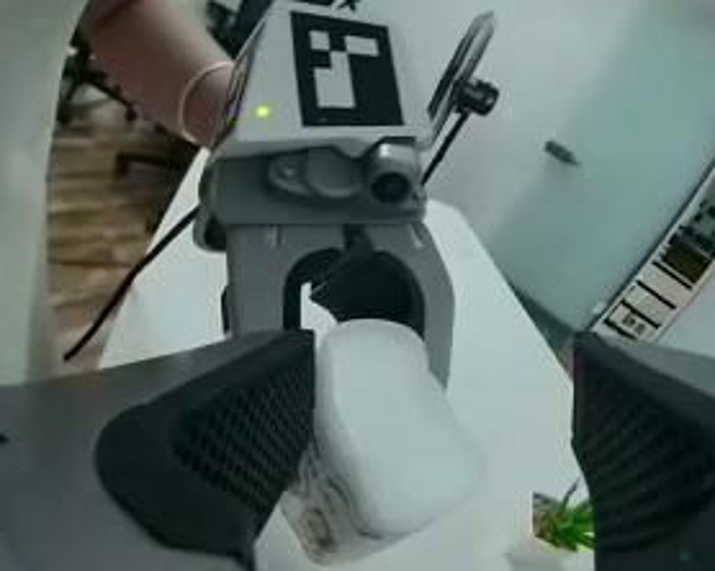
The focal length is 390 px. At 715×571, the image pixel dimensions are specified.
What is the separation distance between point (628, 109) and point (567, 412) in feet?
6.524

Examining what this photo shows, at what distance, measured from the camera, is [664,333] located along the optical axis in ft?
4.043

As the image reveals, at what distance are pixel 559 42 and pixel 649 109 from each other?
668mm

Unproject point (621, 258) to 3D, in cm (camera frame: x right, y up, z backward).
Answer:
(151.2, 6.7, -199.1)

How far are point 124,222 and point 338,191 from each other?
1729 mm

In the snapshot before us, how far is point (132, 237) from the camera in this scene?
1.553 metres

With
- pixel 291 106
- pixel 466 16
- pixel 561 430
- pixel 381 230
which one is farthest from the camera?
pixel 466 16

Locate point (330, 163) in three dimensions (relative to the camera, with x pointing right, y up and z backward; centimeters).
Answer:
(-1.3, 5.2, -16.6)

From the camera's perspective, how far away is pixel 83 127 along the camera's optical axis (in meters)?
1.844

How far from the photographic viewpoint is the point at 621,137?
68.62 inches

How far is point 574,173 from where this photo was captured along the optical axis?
77.06 inches

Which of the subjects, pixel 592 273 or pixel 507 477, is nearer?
pixel 507 477

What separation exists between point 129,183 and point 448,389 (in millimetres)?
1847

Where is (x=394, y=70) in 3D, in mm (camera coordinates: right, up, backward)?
(15, 99, -162)

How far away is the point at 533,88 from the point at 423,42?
32.77 inches

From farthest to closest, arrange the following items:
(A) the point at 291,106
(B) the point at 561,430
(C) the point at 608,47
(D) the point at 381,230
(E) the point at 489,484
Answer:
(C) the point at 608,47, (B) the point at 561,430, (E) the point at 489,484, (D) the point at 381,230, (A) the point at 291,106

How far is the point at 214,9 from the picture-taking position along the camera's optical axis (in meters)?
2.240

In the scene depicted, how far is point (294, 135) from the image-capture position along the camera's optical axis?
0.477 feet

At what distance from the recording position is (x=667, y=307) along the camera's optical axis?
77.15 inches

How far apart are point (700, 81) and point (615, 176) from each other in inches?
29.12

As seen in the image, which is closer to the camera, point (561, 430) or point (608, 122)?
point (561, 430)

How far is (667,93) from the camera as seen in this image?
1514 millimetres
